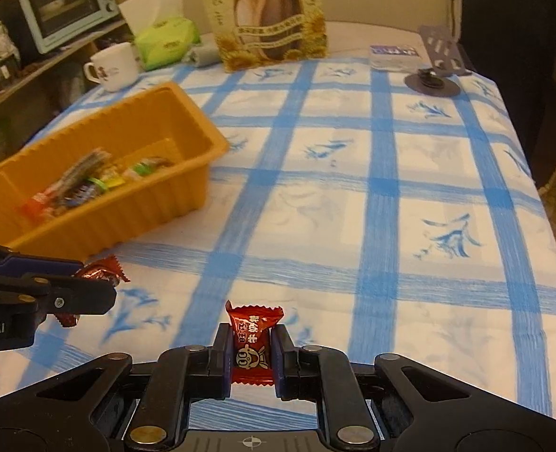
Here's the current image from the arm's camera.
sensor-to-spot at pixel column 119, row 211 distance	26.9 cm.
which nearer the spot at pixel column 519, row 229 vs the spot at pixel column 365, row 154	The spot at pixel column 519, row 229.
range the spot at pixel column 119, row 211 to the spot at pixel column 522, row 376	32.4 cm.
estimated depth of the spot at pixel column 522, row 376	17.5 cm.
the spot at pixel column 459, row 145 distance to camera	35.2 cm.
depth to the spot at pixel column 437, row 196	30.0 cm.
measured depth of the spot at pixel column 318, row 260	26.4 cm.
